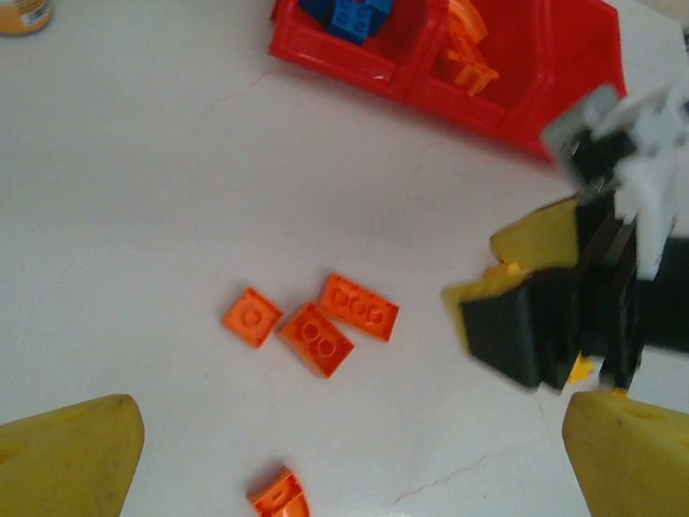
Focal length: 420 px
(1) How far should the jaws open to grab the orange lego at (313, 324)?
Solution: ~34 mm
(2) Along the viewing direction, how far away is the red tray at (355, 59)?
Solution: ~344 mm
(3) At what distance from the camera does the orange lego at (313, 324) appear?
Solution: ~303 mm
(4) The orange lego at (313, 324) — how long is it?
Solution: ~50 mm
